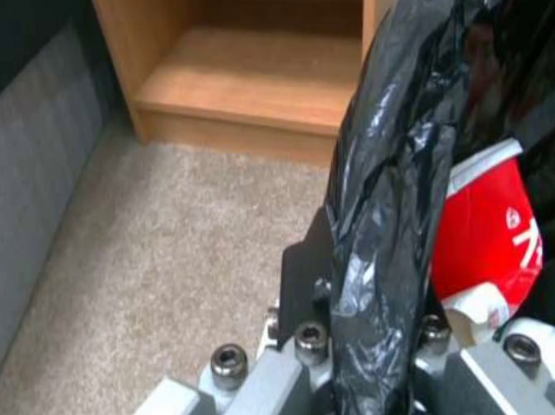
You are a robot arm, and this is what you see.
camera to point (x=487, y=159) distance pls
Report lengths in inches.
8.1 inches
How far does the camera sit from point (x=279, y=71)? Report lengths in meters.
0.640 meters
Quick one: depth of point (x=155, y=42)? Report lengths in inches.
26.4 inches
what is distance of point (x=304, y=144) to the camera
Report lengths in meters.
0.582 meters
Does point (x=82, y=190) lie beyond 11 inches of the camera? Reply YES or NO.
YES
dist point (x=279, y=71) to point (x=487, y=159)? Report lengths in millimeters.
468 millimeters
